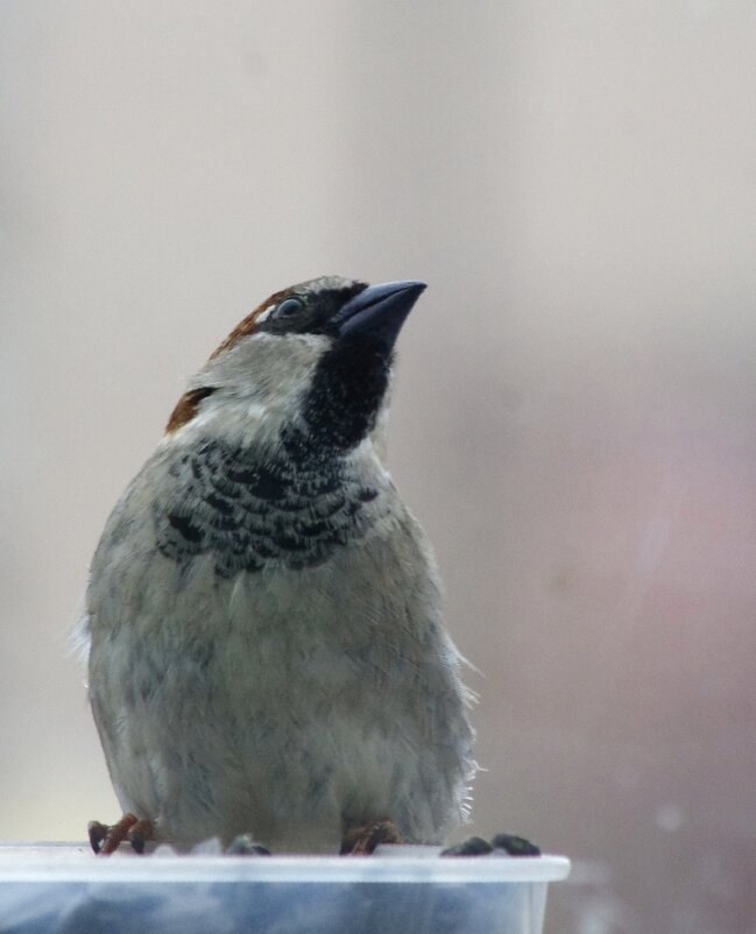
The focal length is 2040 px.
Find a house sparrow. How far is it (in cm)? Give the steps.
Position in the image: (280, 602)
Edge pixels: (275, 849), (294, 285)
Size in pixels = √((294 - 275)² + (849 - 285)²) = 564 px
Real size ≈ 9.3 cm
Depth = focal length × real size / size in pixels = 2040 × 9.3 / 564 = 33.6 cm
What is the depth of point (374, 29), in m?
0.371
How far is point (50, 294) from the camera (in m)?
0.388
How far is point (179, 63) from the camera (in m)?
0.371
